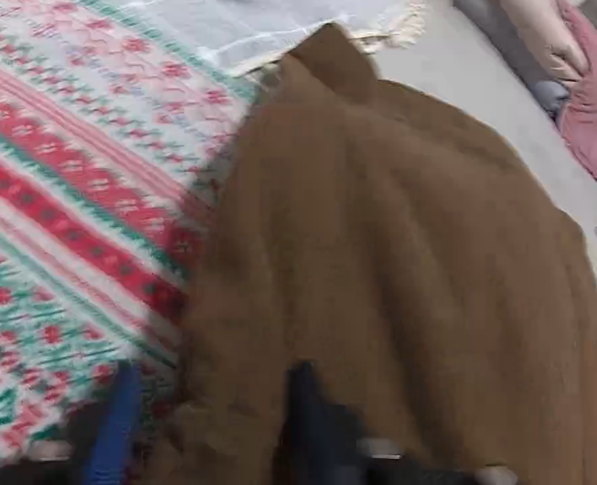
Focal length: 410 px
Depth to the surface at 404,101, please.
27.6 cm.

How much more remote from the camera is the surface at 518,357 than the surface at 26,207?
5.4 cm.

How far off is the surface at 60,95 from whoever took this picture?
16.5 cm.

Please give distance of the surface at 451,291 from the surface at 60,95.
20.5 cm.

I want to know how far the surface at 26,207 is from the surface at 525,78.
150.9 cm.

